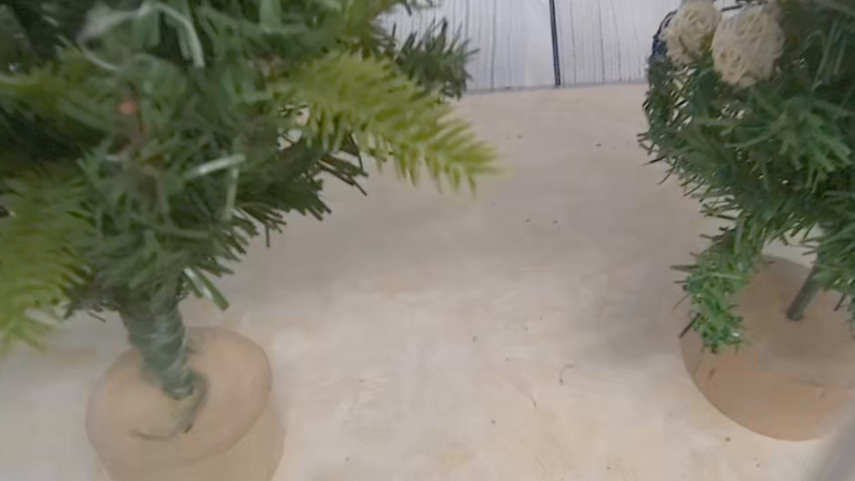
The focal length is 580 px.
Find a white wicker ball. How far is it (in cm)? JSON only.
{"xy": [747, 42], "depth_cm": 24.1}
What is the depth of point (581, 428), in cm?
33.5
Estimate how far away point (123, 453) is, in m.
0.232
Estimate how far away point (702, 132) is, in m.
0.271
